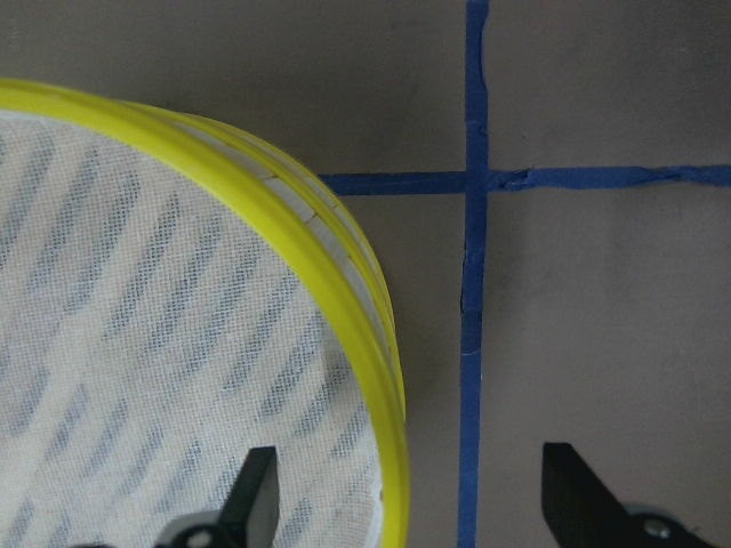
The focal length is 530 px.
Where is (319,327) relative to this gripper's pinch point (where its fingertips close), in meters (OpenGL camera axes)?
(-0.027, 0.042, -0.002)

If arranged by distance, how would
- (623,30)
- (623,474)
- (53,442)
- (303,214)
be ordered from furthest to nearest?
1. (623,474)
2. (623,30)
3. (53,442)
4. (303,214)

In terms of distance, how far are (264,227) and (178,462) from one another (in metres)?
0.098

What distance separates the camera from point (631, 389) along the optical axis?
263mm

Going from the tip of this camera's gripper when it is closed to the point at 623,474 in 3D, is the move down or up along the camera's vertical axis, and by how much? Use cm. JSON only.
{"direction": "down", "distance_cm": 4.5}

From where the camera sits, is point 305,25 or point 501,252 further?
point 501,252

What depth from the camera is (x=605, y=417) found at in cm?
26.7

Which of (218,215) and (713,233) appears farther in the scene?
(713,233)

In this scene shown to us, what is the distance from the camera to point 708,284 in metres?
0.251

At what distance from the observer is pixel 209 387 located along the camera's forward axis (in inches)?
6.88

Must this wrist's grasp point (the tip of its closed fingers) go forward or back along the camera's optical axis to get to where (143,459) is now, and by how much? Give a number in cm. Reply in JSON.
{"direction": "forward", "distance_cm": 2.1}

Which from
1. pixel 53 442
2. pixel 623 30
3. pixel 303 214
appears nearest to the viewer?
pixel 303 214

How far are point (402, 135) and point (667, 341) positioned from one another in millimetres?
163

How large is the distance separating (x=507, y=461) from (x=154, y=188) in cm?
21.6

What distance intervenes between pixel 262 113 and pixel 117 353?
4.75 inches

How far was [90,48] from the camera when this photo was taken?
0.229 m

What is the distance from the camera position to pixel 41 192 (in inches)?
6.22

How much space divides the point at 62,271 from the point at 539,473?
0.782 ft

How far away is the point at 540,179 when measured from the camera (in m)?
0.240

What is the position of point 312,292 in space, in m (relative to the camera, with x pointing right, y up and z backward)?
(-0.014, -0.005, -0.140)

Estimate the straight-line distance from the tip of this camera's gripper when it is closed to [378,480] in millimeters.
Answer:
16

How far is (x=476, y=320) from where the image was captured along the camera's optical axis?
256 millimetres

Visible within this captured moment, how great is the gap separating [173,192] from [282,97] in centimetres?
9.5

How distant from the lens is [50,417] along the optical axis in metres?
0.178

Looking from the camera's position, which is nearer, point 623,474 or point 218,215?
point 218,215

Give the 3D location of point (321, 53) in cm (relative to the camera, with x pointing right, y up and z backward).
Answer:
(-2.0, 9.6, -22.9)

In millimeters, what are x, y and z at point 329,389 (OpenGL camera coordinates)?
(-12, -36, -168)
